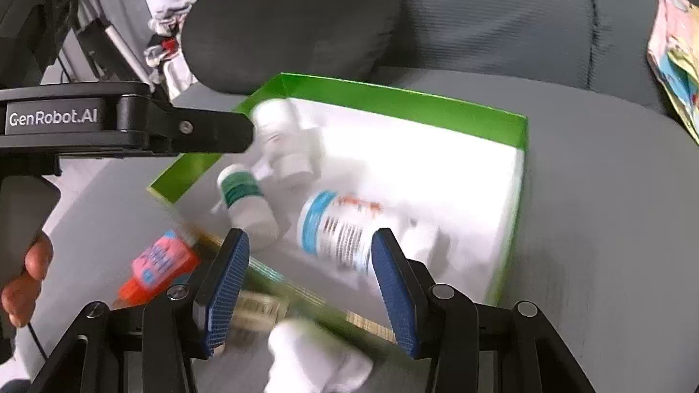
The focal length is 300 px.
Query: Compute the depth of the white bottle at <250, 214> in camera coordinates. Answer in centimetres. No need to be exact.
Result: 24 centimetres
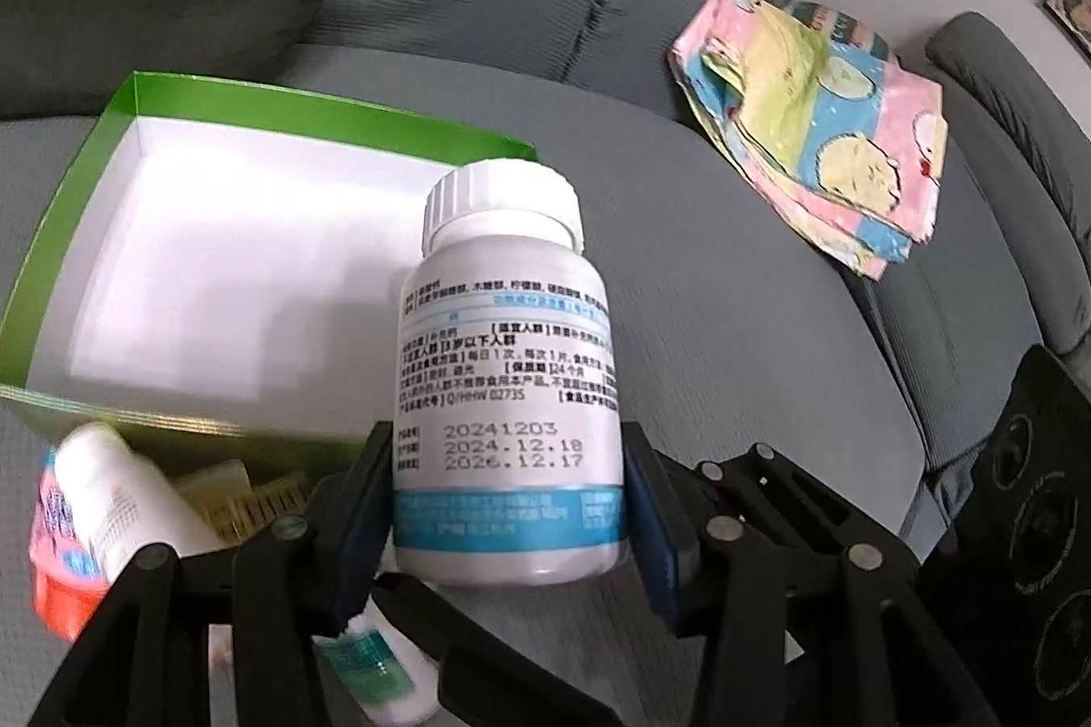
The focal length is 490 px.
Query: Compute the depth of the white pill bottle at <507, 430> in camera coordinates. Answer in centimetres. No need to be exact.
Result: 8 centimetres
